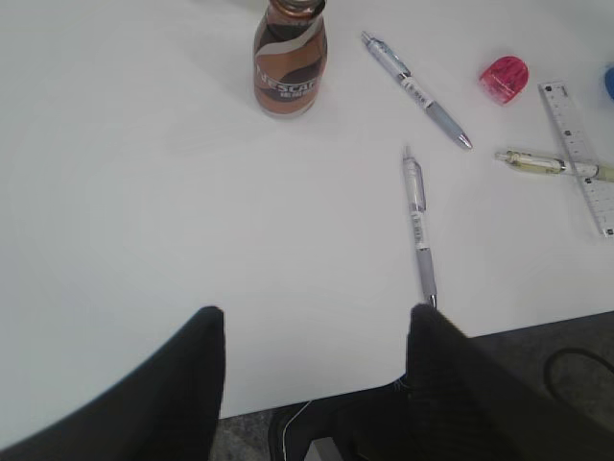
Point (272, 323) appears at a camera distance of 15.2 inches.
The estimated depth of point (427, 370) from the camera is 4.0 inches.
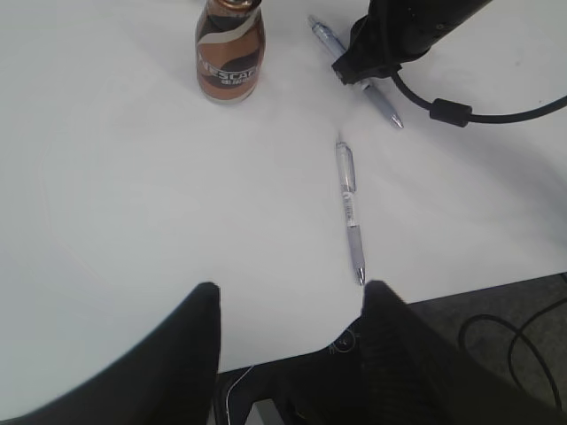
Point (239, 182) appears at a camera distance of 16.0 inches.
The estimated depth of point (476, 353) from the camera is 51.1 inches.
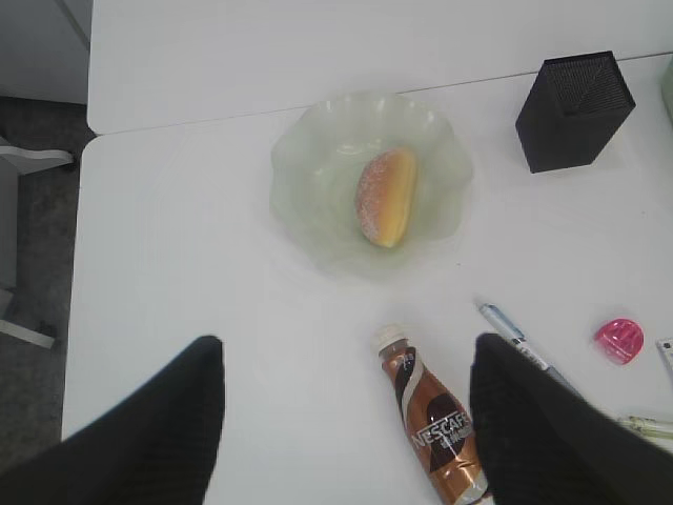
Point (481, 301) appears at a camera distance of 21.6 inches.
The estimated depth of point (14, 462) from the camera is 48.4 inches.
